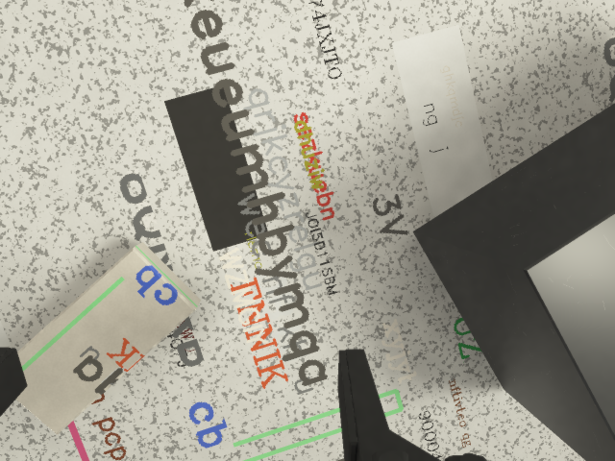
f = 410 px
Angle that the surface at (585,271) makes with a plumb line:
90°
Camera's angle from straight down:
9°
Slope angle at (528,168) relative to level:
90°
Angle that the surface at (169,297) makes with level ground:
0°
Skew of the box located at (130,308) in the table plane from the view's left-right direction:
42°
